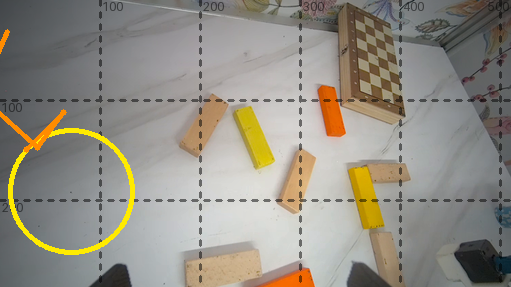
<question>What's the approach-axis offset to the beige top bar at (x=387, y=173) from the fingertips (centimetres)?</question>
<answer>26.6 centimeters.</answer>
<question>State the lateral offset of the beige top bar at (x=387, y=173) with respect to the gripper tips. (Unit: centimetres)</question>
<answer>Right 24.9 centimeters.</answer>
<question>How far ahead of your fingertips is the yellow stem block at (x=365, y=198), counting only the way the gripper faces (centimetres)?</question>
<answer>22.3 centimeters.</answer>
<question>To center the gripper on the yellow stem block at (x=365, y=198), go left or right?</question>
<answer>Right.</answer>
